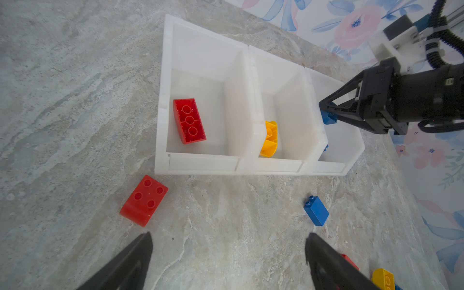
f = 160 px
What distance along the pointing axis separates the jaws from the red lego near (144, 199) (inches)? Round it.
around 3 in

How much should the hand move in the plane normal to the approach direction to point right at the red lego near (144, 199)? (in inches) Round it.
4 in left and 2 in down

